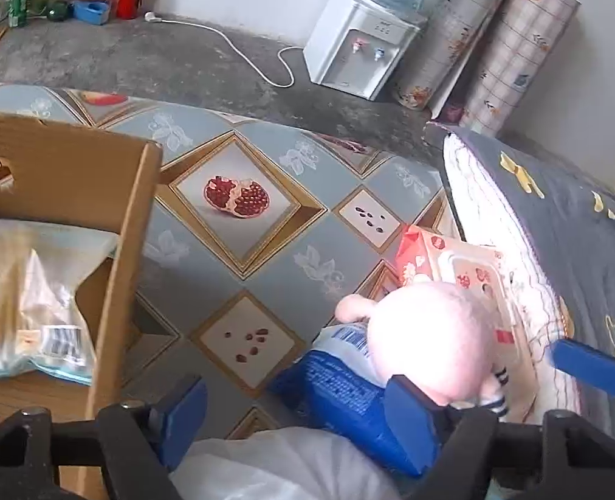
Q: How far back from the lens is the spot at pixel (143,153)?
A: I'd estimate 0.26 meters.
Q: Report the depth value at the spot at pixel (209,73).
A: About 1.39 meters.
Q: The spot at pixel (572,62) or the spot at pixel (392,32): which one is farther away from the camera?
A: That would be the spot at pixel (572,62).
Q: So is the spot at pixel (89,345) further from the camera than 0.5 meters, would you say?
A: No.
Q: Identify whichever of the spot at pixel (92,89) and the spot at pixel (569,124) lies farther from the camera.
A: The farther one is the spot at pixel (569,124).
